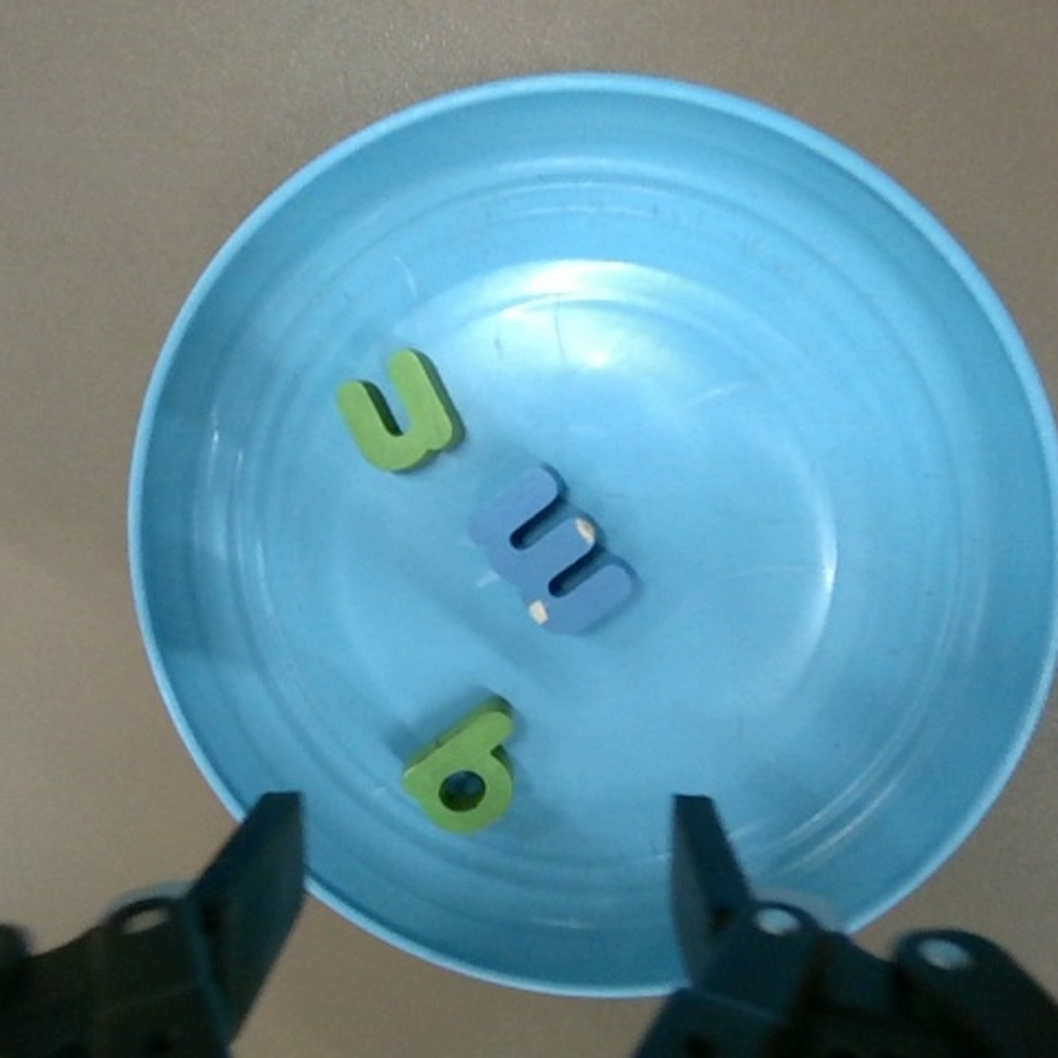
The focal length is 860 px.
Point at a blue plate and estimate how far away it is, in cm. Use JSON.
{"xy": [671, 298], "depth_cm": 18.5}
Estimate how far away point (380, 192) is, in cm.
18.0
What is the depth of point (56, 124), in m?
0.205
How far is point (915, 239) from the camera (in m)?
0.161
